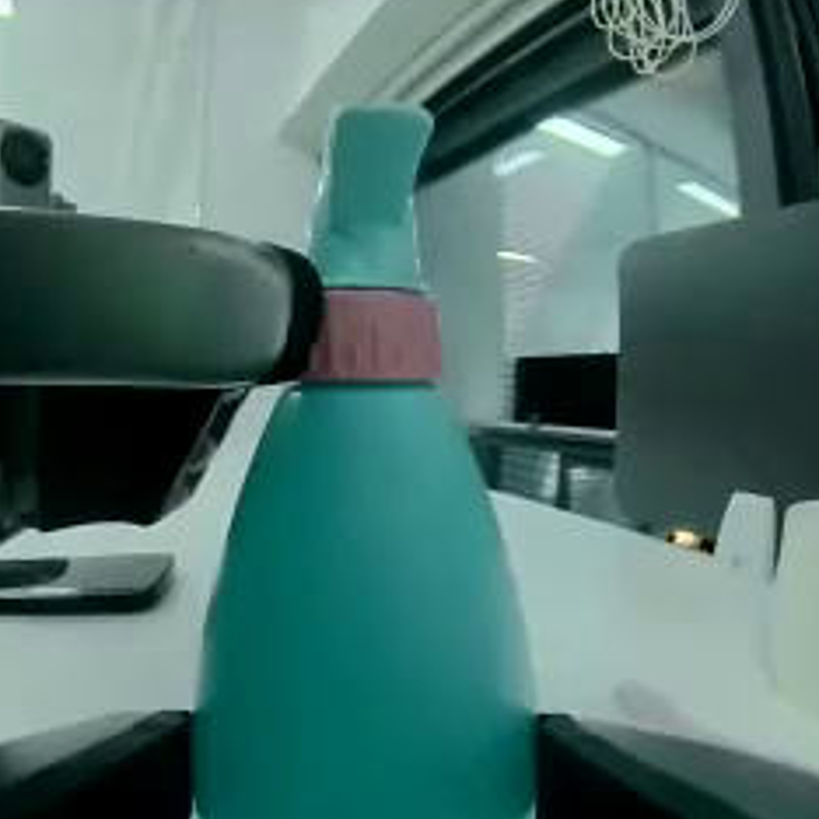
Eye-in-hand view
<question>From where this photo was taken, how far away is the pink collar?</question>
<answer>8.1 cm</answer>
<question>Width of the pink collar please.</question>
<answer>2.0 cm</answer>
